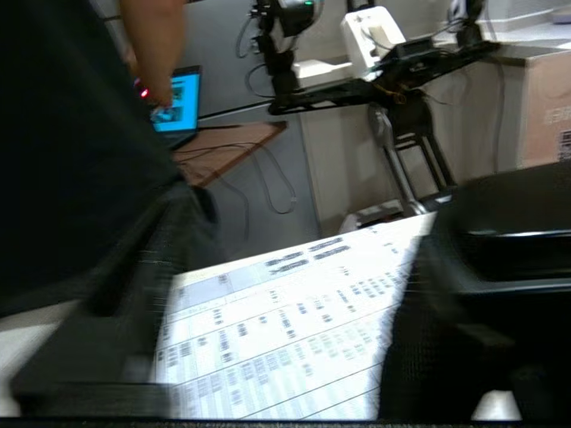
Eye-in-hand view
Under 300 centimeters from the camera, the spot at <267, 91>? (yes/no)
Yes.
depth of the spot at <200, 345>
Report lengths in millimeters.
308 millimeters.
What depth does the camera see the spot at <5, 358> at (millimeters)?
337 millimeters.
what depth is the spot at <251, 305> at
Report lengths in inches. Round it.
13 inches.
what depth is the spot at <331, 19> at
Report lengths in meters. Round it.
1.69 meters.
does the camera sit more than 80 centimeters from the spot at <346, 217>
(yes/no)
Yes.
